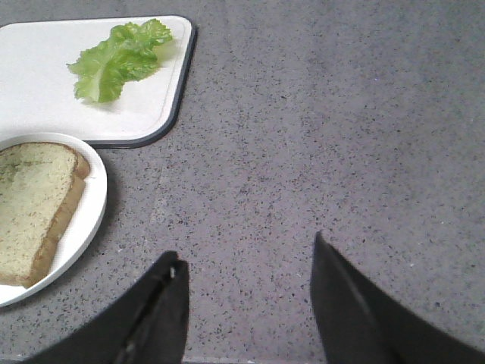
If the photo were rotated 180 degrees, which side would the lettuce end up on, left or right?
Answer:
right
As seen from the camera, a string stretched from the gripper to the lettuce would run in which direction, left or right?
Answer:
left
